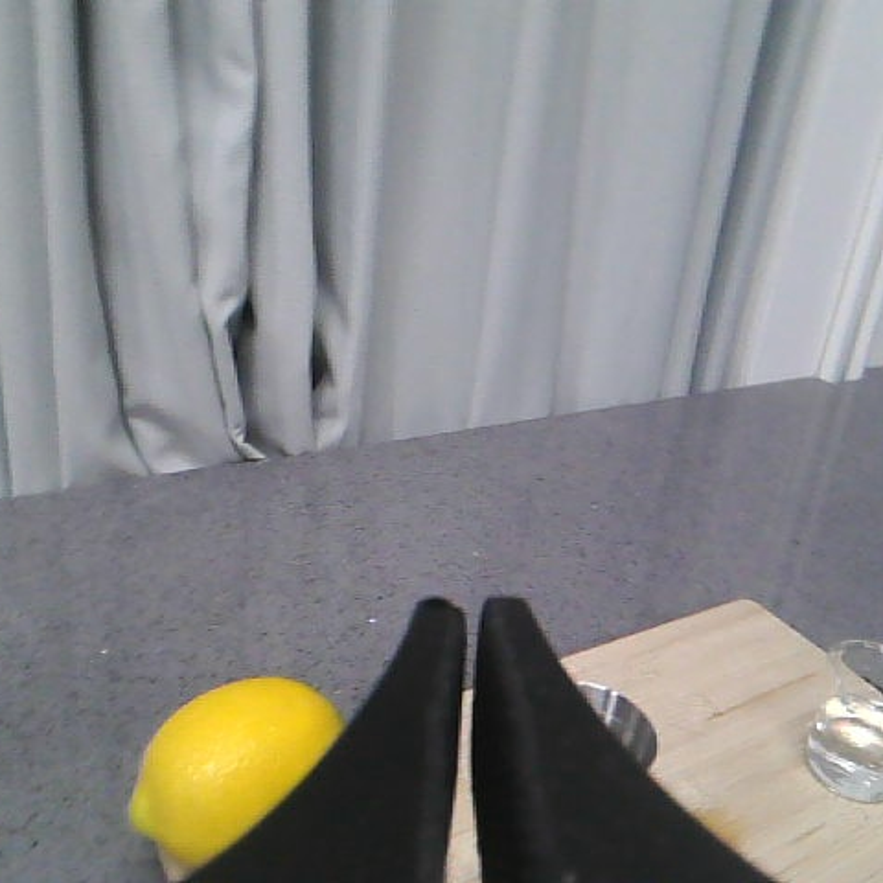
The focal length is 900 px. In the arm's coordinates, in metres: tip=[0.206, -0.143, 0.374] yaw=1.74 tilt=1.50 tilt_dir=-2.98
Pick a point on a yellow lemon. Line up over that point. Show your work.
Yellow lemon: at (229, 755)
Where the gripper would land: below the picture
Offset right in the picture ≈ -0.075 m
Offset up in the picture ≈ 0.170 m
Picture right, in the arm's axes = (cos(yaw), sin(yaw)) = (cos(1.74), sin(1.74)) = (-0.168, 0.986)
Picture up, in the arm's axes = (-sin(yaw), cos(yaw)) = (-0.986, -0.168)
Move = offset right × picture right + offset up × picture up = -0.075 × (-0.168, 0.986) + 0.170 × (-0.986, -0.168) = (-0.155, -0.103) m
Target = tip + move = (0.206, -0.143) + (-0.155, -0.103) = (0.051, -0.246) m
Length of the move = √((-0.155)² + (-0.103)²) = 0.186 m
Lined up before the move (within 0.02 m)? 0.186 ≥ 0.02, so no
